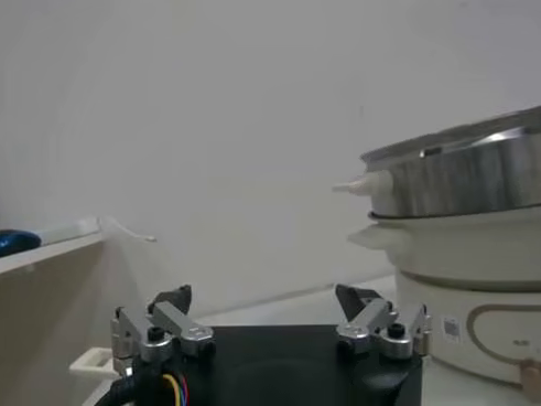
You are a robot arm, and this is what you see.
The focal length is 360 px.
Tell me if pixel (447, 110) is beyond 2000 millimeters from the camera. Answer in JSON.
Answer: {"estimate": false}
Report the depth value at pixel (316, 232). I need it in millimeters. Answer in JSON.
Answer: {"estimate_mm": 733}
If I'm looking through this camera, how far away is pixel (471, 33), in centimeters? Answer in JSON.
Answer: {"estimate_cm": 73.1}
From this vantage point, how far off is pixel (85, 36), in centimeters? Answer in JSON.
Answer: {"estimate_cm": 74.1}
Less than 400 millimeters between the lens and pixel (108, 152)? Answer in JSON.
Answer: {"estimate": false}
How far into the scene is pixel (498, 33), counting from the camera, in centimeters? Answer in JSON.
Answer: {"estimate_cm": 73.0}
